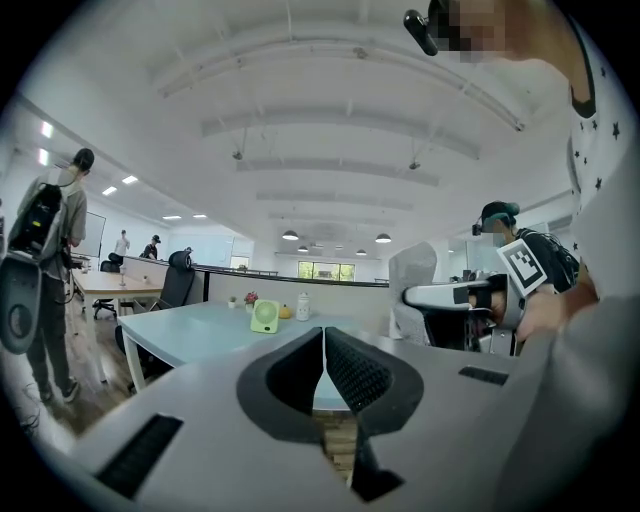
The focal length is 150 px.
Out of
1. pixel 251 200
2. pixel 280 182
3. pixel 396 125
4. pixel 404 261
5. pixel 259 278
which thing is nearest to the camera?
pixel 404 261

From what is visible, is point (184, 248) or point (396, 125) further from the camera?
point (184, 248)

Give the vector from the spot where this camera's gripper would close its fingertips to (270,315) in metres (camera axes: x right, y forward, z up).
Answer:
(-0.257, 0.597, -0.255)

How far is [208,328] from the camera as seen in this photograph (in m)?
0.59

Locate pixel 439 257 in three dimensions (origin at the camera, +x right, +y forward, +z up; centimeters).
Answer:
(348.3, 374.1, -9.6)

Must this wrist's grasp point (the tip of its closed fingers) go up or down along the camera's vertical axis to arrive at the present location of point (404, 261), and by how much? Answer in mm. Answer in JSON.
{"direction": "up", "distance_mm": 44}

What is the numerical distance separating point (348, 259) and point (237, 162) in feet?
18.65

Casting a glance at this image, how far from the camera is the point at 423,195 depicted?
3.89m

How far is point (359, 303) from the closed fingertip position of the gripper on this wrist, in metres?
1.08

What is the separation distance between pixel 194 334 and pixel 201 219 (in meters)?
6.57

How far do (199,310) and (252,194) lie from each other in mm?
4699

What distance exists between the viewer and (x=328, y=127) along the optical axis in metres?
2.31

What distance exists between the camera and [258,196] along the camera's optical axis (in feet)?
15.08

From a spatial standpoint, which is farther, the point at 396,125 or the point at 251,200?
the point at 251,200

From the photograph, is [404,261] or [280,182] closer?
[404,261]

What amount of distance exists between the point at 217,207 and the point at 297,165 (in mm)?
2219

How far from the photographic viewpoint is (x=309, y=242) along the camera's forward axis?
6.87 m

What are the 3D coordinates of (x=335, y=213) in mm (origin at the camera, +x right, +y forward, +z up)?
(571, 5468, 1513)

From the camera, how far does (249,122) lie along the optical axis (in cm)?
201.3

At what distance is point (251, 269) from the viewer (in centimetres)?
547.0

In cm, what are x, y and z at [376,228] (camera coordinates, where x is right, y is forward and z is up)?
(234.6, 601.5, 107.3)

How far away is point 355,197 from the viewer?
15.065 feet

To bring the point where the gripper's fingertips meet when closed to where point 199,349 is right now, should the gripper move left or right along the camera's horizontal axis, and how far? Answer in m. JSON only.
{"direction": "left", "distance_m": 0.440}

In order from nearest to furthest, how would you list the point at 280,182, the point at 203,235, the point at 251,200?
the point at 280,182, the point at 251,200, the point at 203,235

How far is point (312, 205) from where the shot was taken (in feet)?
16.62

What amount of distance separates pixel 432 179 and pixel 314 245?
5177mm

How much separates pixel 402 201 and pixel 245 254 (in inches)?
235.14
